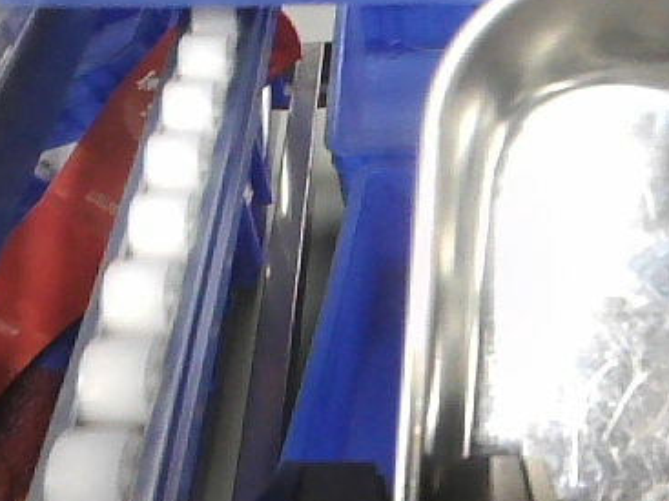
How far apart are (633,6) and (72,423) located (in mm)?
220

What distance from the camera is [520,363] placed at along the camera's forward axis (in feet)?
0.496

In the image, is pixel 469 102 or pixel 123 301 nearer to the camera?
pixel 469 102

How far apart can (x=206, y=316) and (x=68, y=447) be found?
6.6cm

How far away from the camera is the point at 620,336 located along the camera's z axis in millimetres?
154

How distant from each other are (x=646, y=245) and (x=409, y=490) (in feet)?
0.220

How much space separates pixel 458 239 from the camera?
14.7cm

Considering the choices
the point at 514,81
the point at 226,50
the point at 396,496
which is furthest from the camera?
the point at 226,50

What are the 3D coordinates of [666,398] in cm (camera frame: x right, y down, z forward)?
(5.7, 2.6, 15.4)

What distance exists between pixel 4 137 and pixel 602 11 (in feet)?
1.053

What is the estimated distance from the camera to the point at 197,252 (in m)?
0.354

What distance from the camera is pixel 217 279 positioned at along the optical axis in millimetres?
345

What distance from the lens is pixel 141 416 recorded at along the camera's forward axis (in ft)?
0.946

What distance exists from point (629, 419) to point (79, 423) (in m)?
0.193

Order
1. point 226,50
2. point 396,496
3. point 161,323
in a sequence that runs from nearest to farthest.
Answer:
point 396,496 < point 161,323 < point 226,50

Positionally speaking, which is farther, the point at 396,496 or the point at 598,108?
the point at 598,108

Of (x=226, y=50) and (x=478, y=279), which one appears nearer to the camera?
(x=478, y=279)

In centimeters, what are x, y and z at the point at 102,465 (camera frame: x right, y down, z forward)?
(-6.9, 6.4, 27.6)

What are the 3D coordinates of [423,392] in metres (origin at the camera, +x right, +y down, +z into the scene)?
(0.013, 0.021, 0.131)

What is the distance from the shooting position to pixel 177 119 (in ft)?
1.360

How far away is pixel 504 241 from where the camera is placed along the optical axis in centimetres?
15.5

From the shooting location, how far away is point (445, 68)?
0.139 m

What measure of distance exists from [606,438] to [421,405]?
0.041 metres
